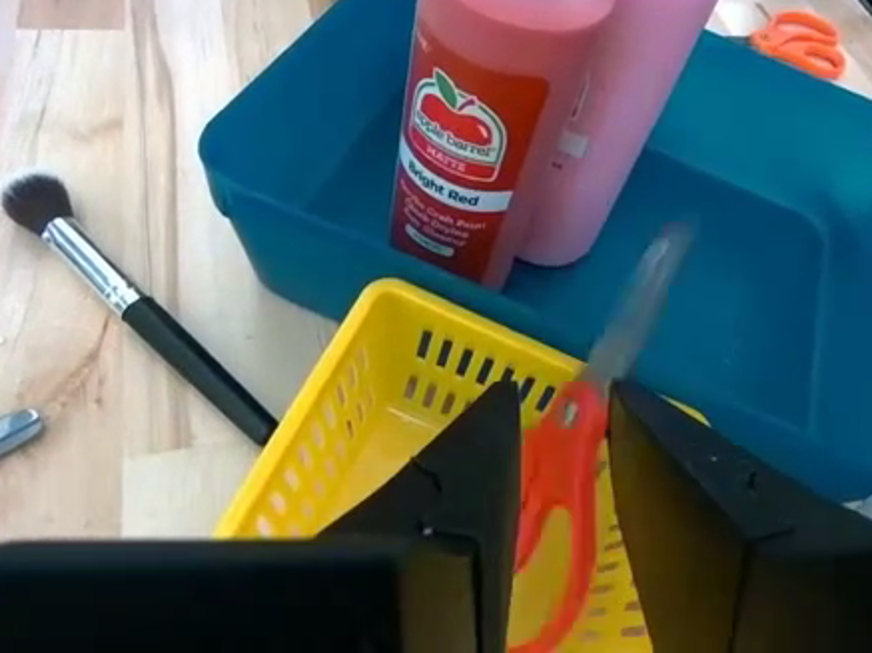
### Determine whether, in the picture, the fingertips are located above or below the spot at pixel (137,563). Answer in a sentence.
In the picture, the fingertips are above the spot at pixel (137,563).

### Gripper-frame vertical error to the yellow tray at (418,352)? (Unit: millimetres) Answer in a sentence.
The gripper's vertical error to the yellow tray at (418,352), expressed in its own frame, is 33 mm down.

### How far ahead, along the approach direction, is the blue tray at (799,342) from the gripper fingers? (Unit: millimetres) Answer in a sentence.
The approach-axis offset between the TCP and the blue tray at (799,342) is 175 mm.

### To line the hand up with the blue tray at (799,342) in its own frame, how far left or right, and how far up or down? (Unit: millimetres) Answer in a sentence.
In gripper coordinates, pointing the fingers straight at the blue tray at (799,342) calls for a shift of 120 mm right and 64 mm down.

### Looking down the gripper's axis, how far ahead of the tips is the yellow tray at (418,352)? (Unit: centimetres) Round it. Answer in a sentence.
Along the gripper's pointing direction, the yellow tray at (418,352) lies ahead of the fingertips by 10 cm.

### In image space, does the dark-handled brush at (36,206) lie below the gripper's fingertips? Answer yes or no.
No.

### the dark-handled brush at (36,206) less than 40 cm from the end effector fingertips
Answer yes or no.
yes

